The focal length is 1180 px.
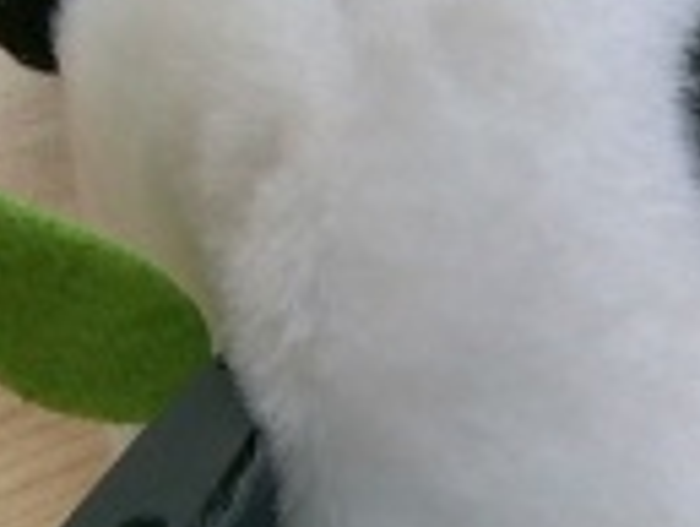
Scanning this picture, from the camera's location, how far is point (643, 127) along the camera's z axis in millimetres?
82

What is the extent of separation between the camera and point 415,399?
8.8 centimetres

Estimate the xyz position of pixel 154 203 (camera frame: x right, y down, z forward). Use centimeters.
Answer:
(-1.7, -0.5, 11.1)

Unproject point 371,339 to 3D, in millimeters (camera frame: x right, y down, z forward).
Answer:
(2, 6, 89)

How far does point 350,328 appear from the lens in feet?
0.30

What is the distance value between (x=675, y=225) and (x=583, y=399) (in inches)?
0.55

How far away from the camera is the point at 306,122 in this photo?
9.3 cm

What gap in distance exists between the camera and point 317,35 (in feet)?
0.31

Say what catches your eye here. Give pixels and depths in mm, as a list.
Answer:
- panda [653, 372]: 81 mm

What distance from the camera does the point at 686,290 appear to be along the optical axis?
81mm

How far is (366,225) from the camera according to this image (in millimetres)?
90

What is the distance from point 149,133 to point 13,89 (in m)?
0.08

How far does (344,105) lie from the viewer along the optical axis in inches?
3.60
